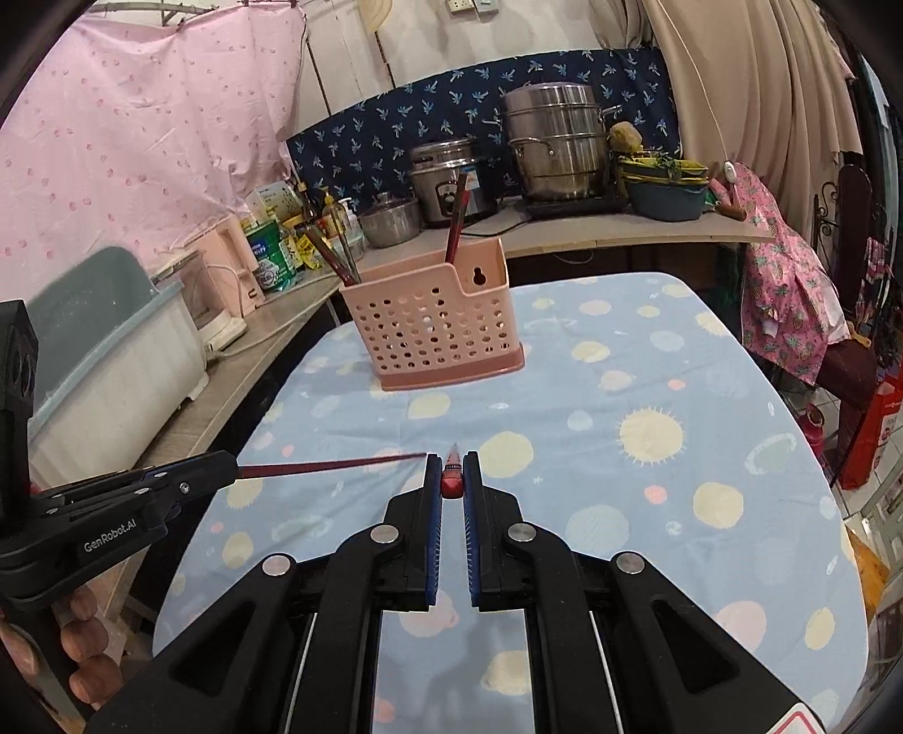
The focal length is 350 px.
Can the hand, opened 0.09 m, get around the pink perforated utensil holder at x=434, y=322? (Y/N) N.
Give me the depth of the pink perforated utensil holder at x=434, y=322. About 0.382 m from the camera.
